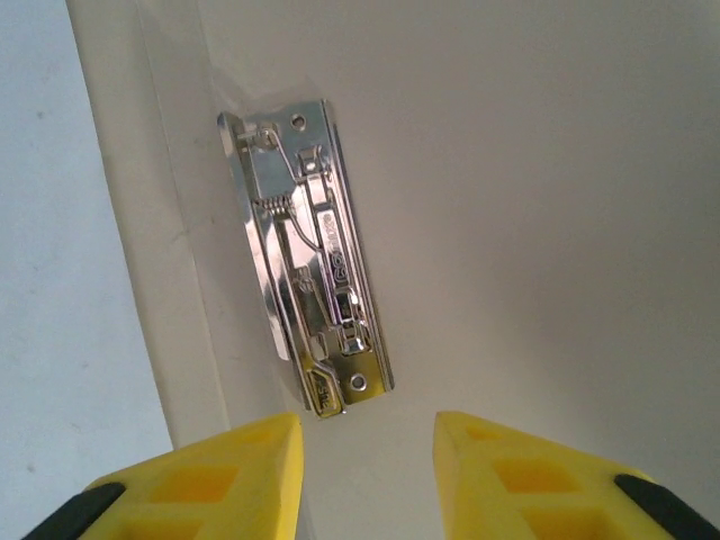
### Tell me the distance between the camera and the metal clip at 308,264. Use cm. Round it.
14

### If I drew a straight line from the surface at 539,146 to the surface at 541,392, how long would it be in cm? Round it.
9

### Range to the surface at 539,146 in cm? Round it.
15

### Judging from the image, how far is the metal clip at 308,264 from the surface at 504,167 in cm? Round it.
8

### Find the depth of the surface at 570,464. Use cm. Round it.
7

